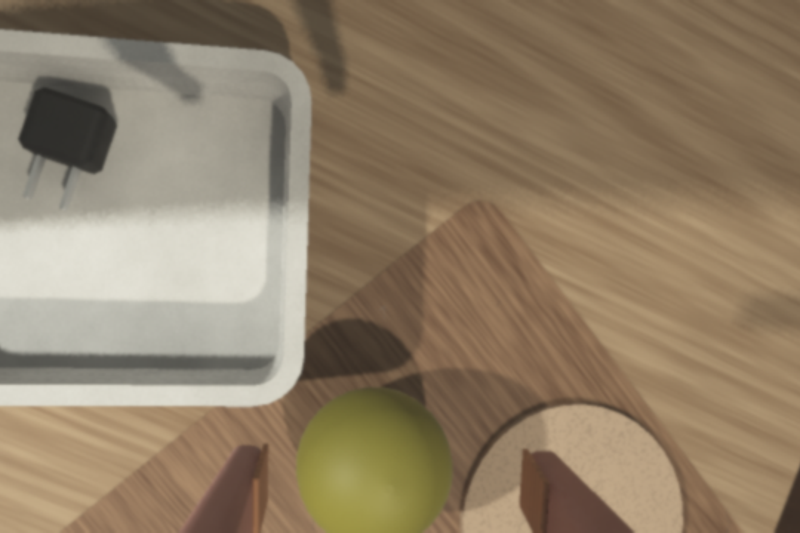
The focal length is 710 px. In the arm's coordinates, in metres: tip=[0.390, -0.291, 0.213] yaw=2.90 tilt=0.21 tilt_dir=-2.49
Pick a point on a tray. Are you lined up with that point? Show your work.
Tray: at (129, 236)
Going straight down, the gripper lands at: (316, 364)
Gap right in the picture ~ -0.073 m
Gap up in the picture ~ 0.049 m
Picture right, in the arm's axes = (cos(yaw), sin(yaw)) = (cos(2.90), sin(2.90)) = (-0.971, 0.239)
Picture up, in the arm's axes = (-sin(yaw), cos(yaw)) = (-0.239, -0.971)
Move = gap right * picture right + gap up * picture up = -0.073 * (-0.971, 0.239) + 0.049 * (-0.239, -0.971) = (0.059, -0.065) m
Goal = tip + move = (0.390, -0.291) + (0.059, -0.065) = (0.449, -0.356) m
Distance to move = sqrt(0.059**2 + (-0.065)**2) = 0.088 m
Lined up (within 0.02 m)? 0.088 >= 0.02, so no
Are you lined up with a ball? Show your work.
Ball: at (374, 464)
Going straight down, the gripper lands at: (316, 364)
Gap right in the picture ~ 0.014 m
Gap up in the picture ~ -0.025 m
Picture right, in the arm's axes = (cos(yaw), sin(yaw)) = (cos(2.90), sin(2.90)) = (-0.971, 0.239)
Picture up, in the arm's axes = (-sin(yaw), cos(yaw)) = (-0.239, -0.971)
Move = gap right * picture right + gap up * picture up = 0.014 * (-0.971, 0.239) + (-0.025) * (-0.239, -0.971) = (-0.008, 0.028) m
Goal = tip + move = (0.390, -0.291) + (-0.008, 0.028) = (0.382, -0.263) m
Distance to move = sqrt((-0.008)**2 + 0.028**2) = 0.029 m
Lined up (within 0.02 m)? 0.029 >= 0.02, so no
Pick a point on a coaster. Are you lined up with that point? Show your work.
Coaster: at (591, 453)
Going straight down, the gripper lands at: (316, 364)
Gap right in the picture ~ 0.117 m
Gap up in the picture ~ -0.036 m
Picture right, in the arm's axes = (cos(yaw), sin(yaw)) = (cos(2.90), sin(2.90)) = (-0.971, 0.239)
Picture up, in the arm's axes = (-sin(yaw), cos(yaw)) = (-0.239, -0.971)
Move = gap right * picture right + gap up * picture up = 0.117 * (-0.971, 0.239) + (-0.036) * (-0.239, -0.971) = (-0.105, 0.063) m
Goal = tip + move = (0.390, -0.291) + (-0.105, 0.063) = (0.285, -0.228) m
Distance to move = sqrt((-0.105)**2 + 0.063**2) = 0.122 m
Lined up (within 0.02 m)? 0.122 >= 0.02, so no
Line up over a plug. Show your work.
Plug: at (65, 136)
Going straight down, the gripper lands at: (316, 364)
Gap right in the picture ~ -0.090 m
Gap up in the picture ~ 0.082 m
Picture right, in the arm's axes = (cos(yaw), sin(yaw)) = (cos(2.90), sin(2.90)) = (-0.971, 0.239)
Picture up, in the arm's axes = (-sin(yaw), cos(yaw)) = (-0.239, -0.971)
Move = gap right * picture right + gap up * picture up = -0.090 * (-0.971, 0.239) + 0.082 * (-0.239, -0.971) = (0.068, -0.101) m
Goal = tip + move = (0.390, -0.291) + (0.068, -0.101) = (0.458, -0.392) m
Distance to move = sqrt(0.068**2 + (-0.101)**2) = 0.122 m
Lined up already (within 0.02 m)? 0.122 >= 0.02, so no
